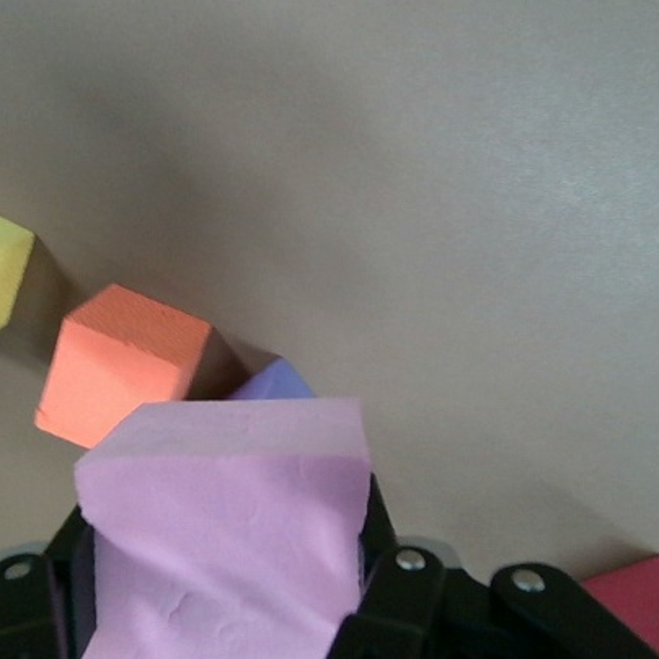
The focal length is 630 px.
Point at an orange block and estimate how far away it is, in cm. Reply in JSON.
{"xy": [129, 349], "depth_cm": 29.0}
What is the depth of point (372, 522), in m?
0.129
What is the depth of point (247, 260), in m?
0.330
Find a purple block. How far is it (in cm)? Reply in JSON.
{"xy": [224, 508], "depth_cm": 12.4}
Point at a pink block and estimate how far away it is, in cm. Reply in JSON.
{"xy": [643, 592], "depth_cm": 32.4}
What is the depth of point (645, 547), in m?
0.337
